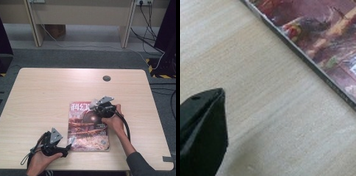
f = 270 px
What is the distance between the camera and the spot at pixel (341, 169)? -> 105 millimetres
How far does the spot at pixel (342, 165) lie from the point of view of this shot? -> 105 millimetres
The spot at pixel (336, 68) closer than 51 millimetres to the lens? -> no
